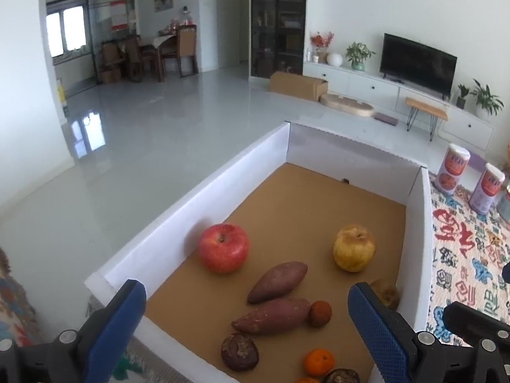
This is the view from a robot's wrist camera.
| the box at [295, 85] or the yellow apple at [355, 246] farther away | the box |
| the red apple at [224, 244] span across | 64 mm |
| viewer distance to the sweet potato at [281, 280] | 295 mm |
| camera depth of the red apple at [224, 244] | 315 mm |
